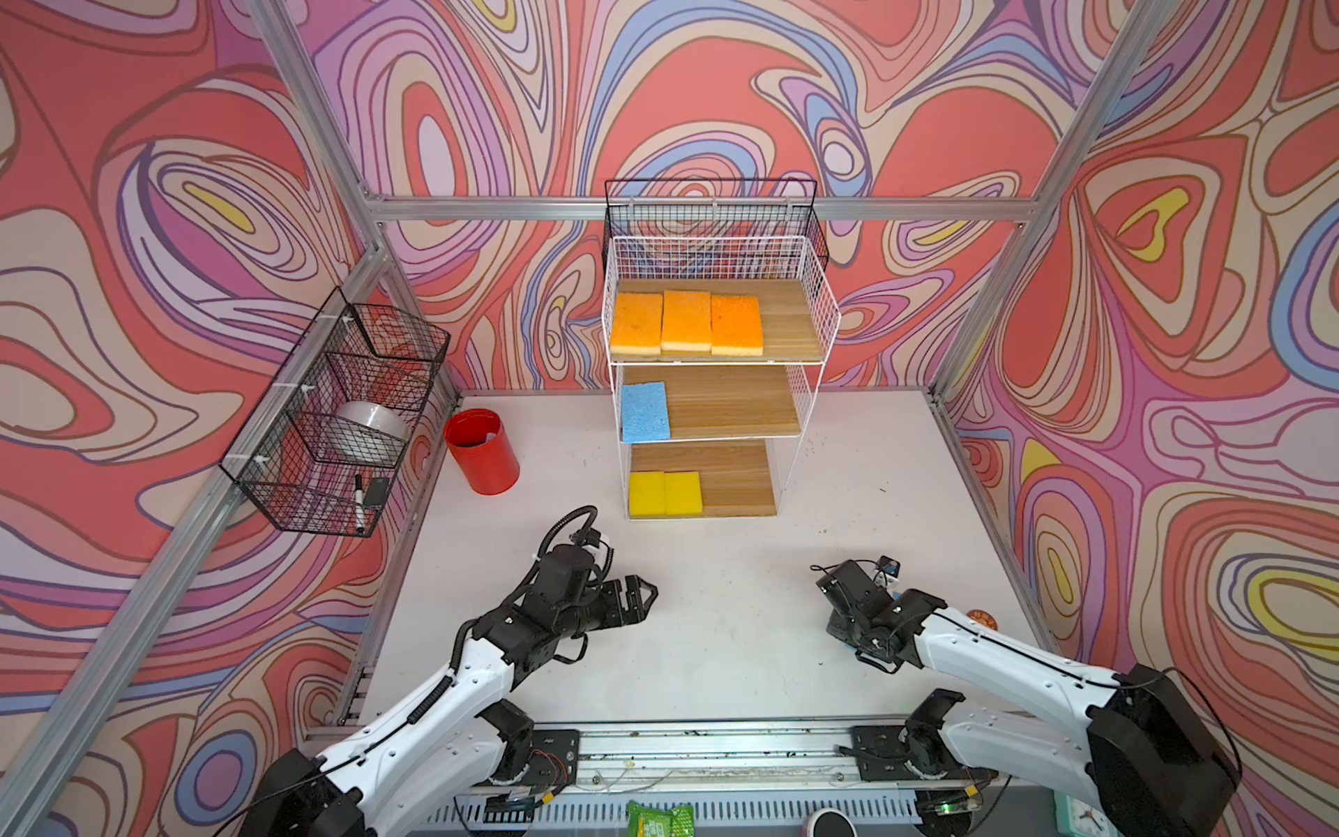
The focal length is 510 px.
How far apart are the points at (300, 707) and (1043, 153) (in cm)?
147.9
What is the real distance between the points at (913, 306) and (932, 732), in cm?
84.0
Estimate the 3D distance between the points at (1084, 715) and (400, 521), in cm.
109.5
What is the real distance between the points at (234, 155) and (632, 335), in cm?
56.4
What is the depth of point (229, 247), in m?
0.647
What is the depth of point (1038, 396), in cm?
94.6
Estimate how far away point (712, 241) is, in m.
1.003
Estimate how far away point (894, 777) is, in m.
0.732
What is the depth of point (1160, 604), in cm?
70.5
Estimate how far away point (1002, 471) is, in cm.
105.2
